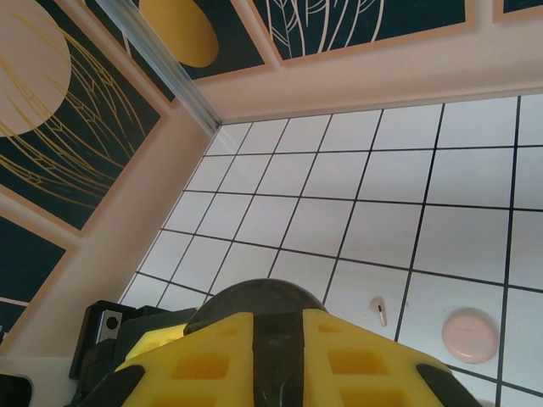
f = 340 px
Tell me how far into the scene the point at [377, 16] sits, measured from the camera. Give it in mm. About 503 millimetres.
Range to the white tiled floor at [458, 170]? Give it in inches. About 18.4 inches.
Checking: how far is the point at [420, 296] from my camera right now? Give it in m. About 0.398 metres.
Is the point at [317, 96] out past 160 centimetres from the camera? No.
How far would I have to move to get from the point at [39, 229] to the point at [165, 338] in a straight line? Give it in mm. About 588 millimetres.
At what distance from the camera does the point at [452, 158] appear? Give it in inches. About 19.0 inches.
